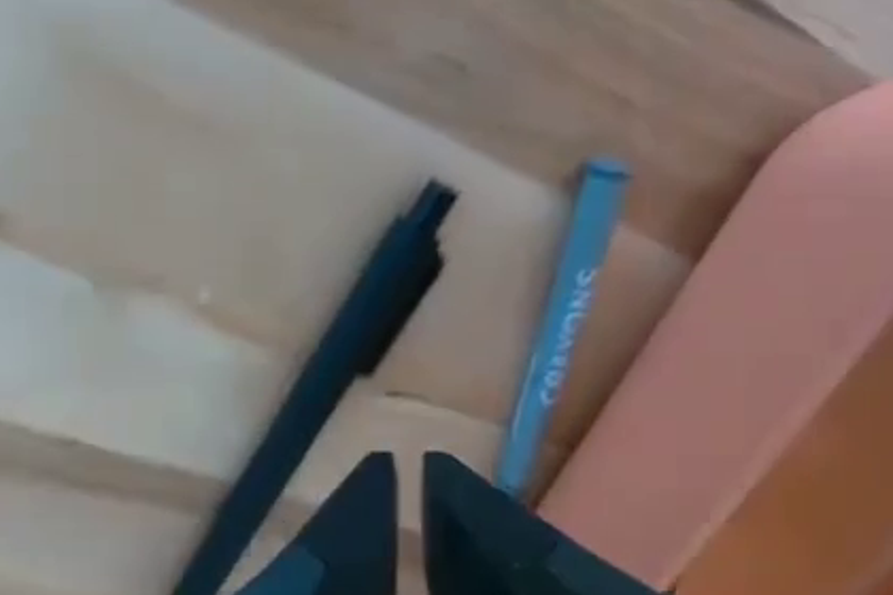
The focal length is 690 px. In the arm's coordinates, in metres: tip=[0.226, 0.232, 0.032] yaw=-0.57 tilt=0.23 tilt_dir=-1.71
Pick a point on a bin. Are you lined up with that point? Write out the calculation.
Bin: pixel (817, 343)
Where the gripper would land: (381, 349)
Error right in the picture ≈ 0.064 m
Error up in the picture ≈ 0.020 m
Picture right, in the arm's axes = (cos(yaw), sin(yaw)) = (cos(-0.57), sin(-0.57)) = (0.842, -0.540)
Picture up, in the arm's axes = (-sin(yaw), cos(yaw)) = (0.540, 0.842)
Move = error right * picture right + error up * picture up = 0.064 * (0.842, -0.540) + 0.020 * (0.540, 0.842) = (0.065, -0.018) m
Target = tip + move = (0.226, 0.232) + (0.065, -0.018) = (0.291, 0.214) m
Length of the move = sqrt(0.065^2 + (-0.018)^2) = 0.067 m
Lined up (within 0.02 m)? 0.067 >= 0.02, so no
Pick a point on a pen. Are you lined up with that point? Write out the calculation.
Pen: pixel (317, 394)
Where the gripper would land: (381, 349)
Error right in the picture ≈ -0.013 m
Error up in the picture ≈ -0.009 m
Picture right, in the arm's axes = (cos(yaw), sin(yaw)) = (cos(-0.57), sin(-0.57)) = (0.842, -0.540)
Picture up, in the arm's axes = (-sin(yaw), cos(yaw)) = (0.540, 0.842)
Move = error right * picture right + error up * picture up = -0.013 * (0.842, -0.540) + (-0.009) * (0.540, 0.842) = (-0.016, -0.001) m
Target = tip + move = (0.226, 0.232) + (-0.016, -0.001) = (0.210, 0.231) m
Length of the move = sqrt((-0.016)^2 + (-0.001)^2) = 0.016 m
Lined up (within 0.02 m)? 0.016 < 0.02, so yes
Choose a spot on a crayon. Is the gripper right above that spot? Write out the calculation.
Crayon: pixel (560, 372)
Where the gripper would land: (381, 349)
Error right in the picture ≈ 0.044 m
Error up in the picture ≈ -0.012 m
Picture right, in the arm's axes = (cos(yaw), sin(yaw)) = (cos(-0.57), sin(-0.57)) = (0.842, -0.540)
Picture up, in the arm's axes = (-sin(yaw), cos(yaw)) = (0.540, 0.842)
Move = error right * picture right + error up * picture up = 0.044 * (0.842, -0.540) + (-0.012) * (0.540, 0.842) = (0.031, -0.034) m
Target = tip + move = (0.226, 0.232) + (0.031, -0.034) = (0.257, 0.198) m
Length of the move = sqrt(0.031^2 + (-0.034)^2) = 0.046 m
Lined up (within 0.02 m)? 0.046 >= 0.02, so no
